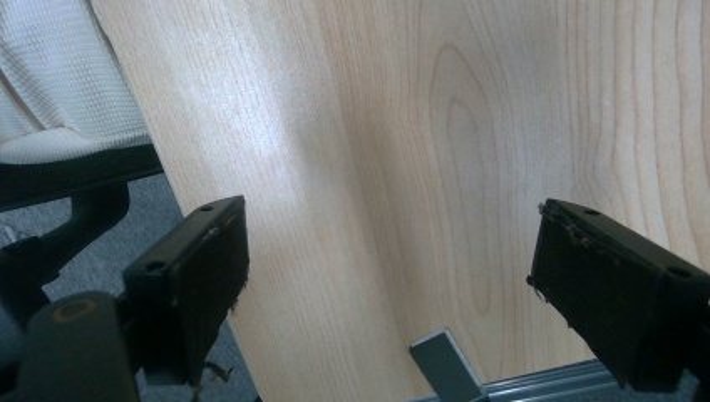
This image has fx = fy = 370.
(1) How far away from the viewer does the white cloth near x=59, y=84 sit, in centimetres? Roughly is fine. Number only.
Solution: 19
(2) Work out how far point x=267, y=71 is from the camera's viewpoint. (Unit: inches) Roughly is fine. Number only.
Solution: 6
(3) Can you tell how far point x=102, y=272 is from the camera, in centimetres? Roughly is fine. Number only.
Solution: 82
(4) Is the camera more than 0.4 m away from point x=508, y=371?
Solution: No.
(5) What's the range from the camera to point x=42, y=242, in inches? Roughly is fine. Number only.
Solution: 12
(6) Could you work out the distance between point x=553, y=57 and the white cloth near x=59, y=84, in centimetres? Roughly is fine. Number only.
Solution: 24
